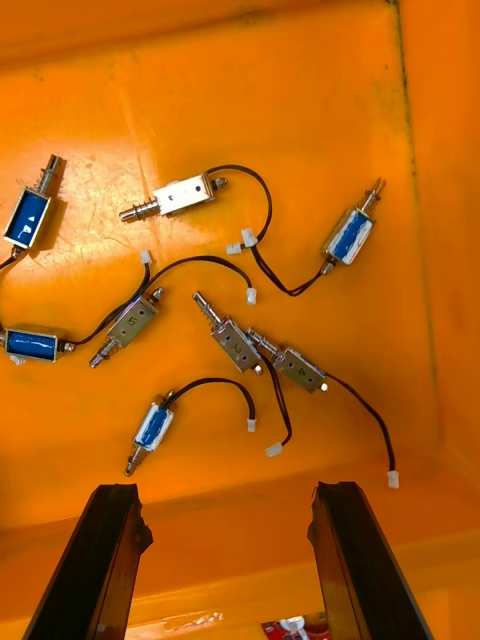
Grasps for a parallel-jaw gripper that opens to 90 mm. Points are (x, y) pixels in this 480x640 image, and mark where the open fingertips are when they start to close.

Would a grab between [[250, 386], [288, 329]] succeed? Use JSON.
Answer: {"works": true}

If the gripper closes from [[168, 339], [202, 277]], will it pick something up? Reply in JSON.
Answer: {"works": false, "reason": "off_balance"}

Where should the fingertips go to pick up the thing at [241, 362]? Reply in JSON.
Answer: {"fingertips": [[230, 381], [270, 318]]}

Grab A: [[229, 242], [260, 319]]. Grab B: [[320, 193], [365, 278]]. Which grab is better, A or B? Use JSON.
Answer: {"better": "B", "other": "finger_hits_object"}

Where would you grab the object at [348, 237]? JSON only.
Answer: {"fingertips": [[214, 242], [370, 273]]}

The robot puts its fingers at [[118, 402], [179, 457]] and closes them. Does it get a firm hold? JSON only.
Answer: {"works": true}

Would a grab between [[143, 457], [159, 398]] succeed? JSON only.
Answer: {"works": false, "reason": "too_narrow"}

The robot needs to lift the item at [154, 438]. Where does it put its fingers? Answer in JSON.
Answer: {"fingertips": [[134, 393], [185, 436]]}

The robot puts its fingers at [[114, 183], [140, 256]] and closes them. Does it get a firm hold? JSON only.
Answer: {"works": false, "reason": "blocked"}

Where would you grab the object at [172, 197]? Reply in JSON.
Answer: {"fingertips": [[163, 167], [185, 231]]}

